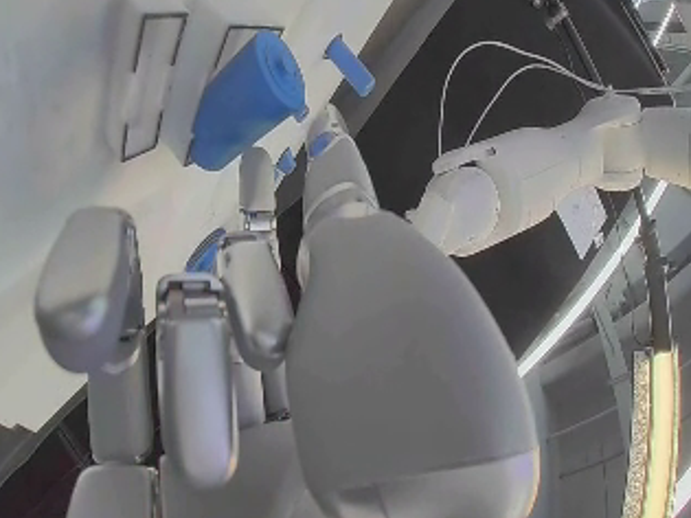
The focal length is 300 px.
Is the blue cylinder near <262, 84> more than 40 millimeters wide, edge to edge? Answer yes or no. No
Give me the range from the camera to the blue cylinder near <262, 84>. 4.3 inches
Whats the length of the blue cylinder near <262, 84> 2.4 inches
